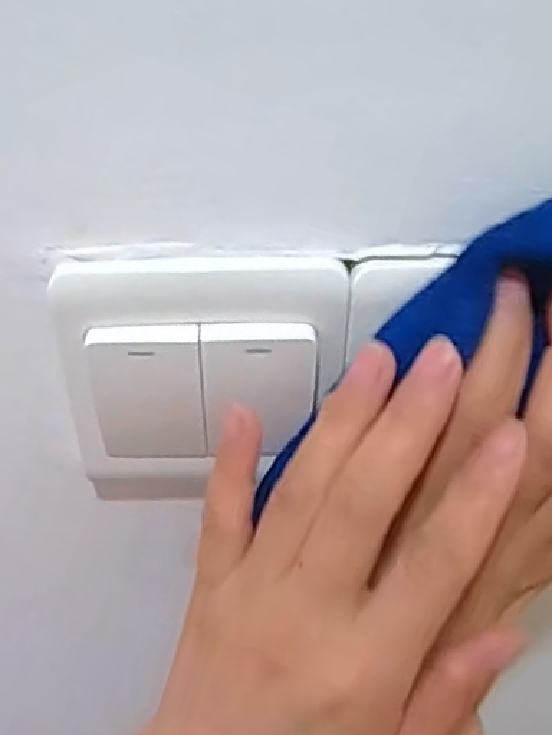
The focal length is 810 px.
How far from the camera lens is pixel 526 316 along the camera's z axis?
220mm

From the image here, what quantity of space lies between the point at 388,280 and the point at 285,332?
0.105ft

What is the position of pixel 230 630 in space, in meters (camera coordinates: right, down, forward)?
(-0.013, 0.073, 0.218)

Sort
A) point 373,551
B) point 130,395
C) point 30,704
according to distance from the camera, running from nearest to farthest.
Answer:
point 373,551 < point 130,395 < point 30,704

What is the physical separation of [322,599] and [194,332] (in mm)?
82

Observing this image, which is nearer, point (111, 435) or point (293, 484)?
point (293, 484)

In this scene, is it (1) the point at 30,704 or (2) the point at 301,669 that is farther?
(1) the point at 30,704

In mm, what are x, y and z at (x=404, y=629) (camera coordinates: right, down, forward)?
(32, 67, 203)

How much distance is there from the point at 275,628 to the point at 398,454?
5.6 cm

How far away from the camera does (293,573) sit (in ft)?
0.691

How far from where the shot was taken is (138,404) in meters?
0.251

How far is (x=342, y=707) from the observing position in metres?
0.201

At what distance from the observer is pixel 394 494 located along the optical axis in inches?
8.07

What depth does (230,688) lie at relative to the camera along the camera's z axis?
0.706 ft

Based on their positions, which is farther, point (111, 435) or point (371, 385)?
point (111, 435)

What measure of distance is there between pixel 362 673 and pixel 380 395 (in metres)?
0.071

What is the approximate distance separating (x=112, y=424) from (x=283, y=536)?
0.074 m

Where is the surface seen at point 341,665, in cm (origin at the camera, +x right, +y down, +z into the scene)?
(1.6, 7.6, 20.3)

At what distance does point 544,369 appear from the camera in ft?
0.724

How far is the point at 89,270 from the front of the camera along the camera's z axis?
0.742ft

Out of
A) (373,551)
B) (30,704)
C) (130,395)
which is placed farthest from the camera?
(30,704)

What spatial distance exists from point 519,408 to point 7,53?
596 mm

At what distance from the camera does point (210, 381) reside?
241 mm
